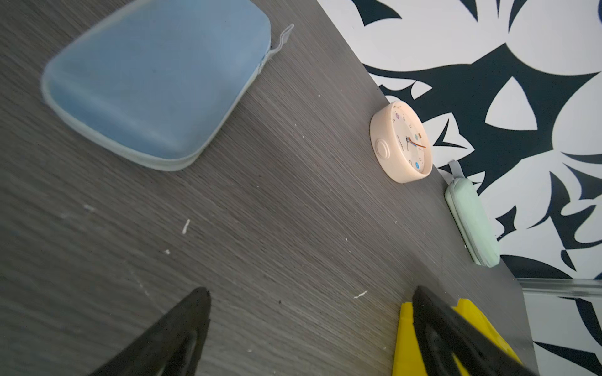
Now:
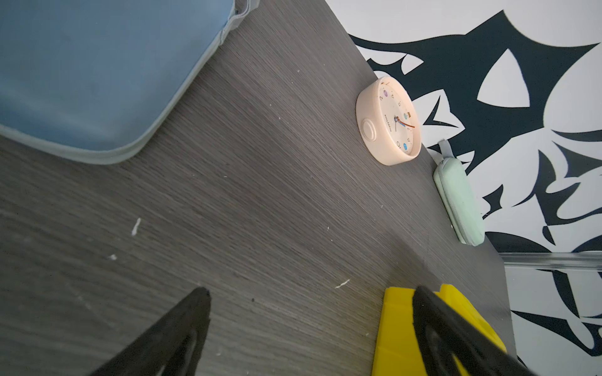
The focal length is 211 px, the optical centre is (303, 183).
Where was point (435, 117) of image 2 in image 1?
[445, 139]
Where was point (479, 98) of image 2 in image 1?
[486, 121]
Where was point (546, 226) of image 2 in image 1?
[565, 250]
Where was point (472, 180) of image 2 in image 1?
[484, 200]
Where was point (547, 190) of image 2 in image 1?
[562, 212]
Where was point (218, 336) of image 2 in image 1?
[250, 333]
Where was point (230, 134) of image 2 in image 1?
[262, 150]
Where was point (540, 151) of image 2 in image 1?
[551, 173]
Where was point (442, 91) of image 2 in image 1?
[451, 114]
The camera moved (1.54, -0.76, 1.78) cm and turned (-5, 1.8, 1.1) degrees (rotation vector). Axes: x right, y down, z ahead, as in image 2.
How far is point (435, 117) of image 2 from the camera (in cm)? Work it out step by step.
In image 1: (445, 139)
Lens distortion: small
With the camera's turn undone = (445, 139) rotated by (5, -1.8, -1.1) degrees = (438, 118)
Parallax in x = 438 - 435 = 3 px, too small to triangulate
Depth ≈ 44.3 cm
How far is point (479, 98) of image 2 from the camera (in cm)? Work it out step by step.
In image 1: (486, 121)
Lens distortion: small
With the camera's turn undone = (486, 121) rotated by (5, -1.8, -1.1) degrees = (479, 99)
Parallax in y = 99 - 98 = 1 px, too small to triangulate
Depth ≈ 39.5 cm
